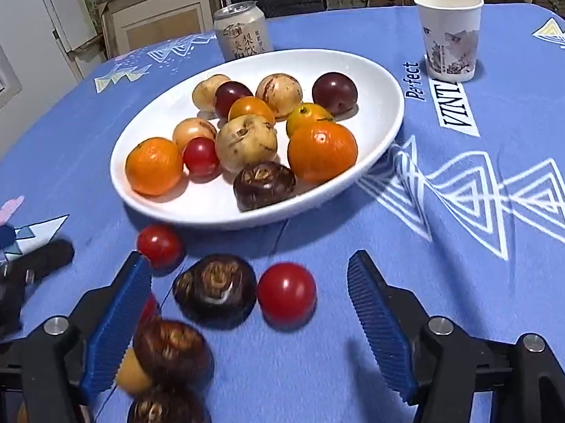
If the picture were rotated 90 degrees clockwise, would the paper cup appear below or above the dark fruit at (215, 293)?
below

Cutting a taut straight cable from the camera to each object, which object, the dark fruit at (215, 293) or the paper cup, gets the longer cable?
the paper cup

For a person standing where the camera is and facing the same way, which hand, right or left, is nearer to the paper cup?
right

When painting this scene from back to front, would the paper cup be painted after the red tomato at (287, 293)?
no

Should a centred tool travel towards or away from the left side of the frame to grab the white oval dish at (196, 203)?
towards

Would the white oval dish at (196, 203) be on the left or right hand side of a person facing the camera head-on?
right

